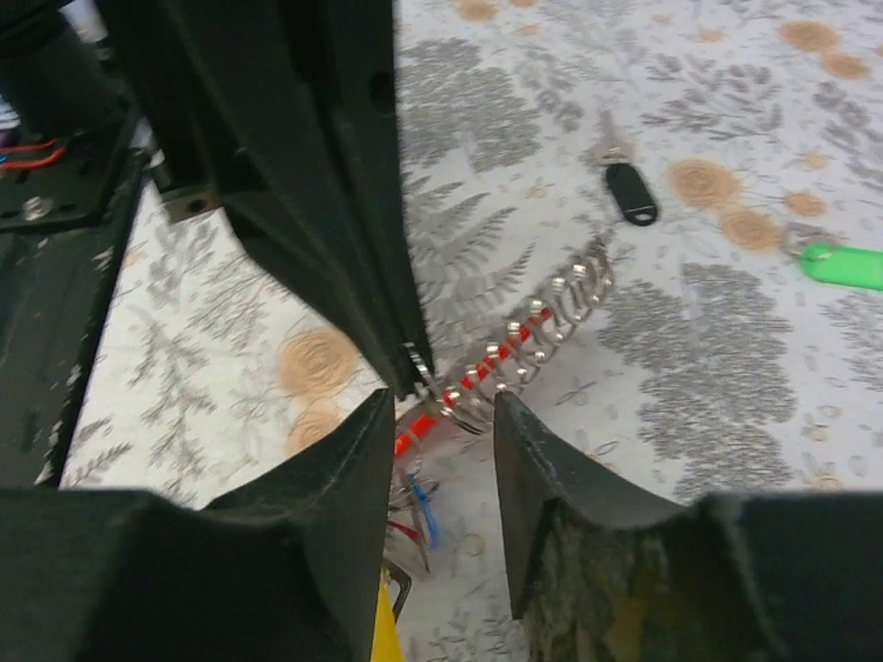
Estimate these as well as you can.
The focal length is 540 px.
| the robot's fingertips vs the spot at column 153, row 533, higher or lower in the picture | Higher |
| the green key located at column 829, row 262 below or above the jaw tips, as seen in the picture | Above |
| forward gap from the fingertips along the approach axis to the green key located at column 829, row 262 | 12 cm |
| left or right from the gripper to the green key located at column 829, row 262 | Right |
